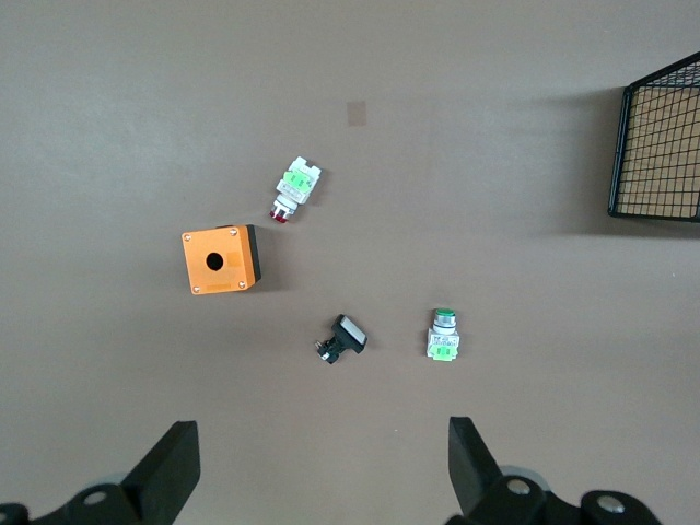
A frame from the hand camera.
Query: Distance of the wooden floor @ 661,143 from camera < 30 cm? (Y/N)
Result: N.
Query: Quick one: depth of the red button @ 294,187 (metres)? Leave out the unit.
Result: 0.526
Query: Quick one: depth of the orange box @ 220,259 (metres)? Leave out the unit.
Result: 0.509
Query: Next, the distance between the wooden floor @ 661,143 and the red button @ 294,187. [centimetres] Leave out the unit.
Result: 44.8
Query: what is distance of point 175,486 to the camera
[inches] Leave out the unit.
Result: 5.1
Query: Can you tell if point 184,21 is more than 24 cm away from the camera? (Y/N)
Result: Y.
